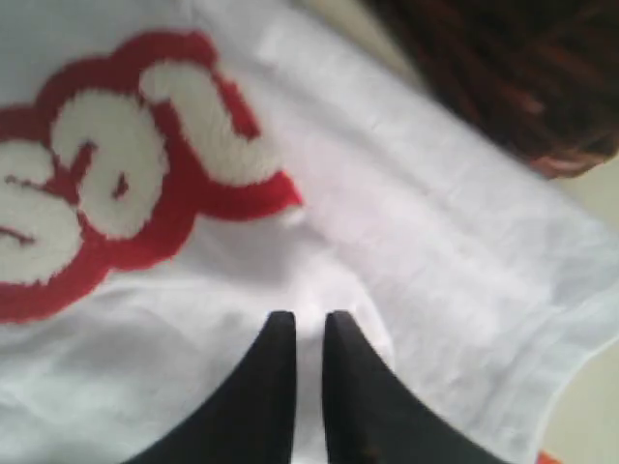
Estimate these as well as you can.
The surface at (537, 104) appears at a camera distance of 16.7 cm.
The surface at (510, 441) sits 17.4 cm from the camera.
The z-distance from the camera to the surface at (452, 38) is 17.7 cm.
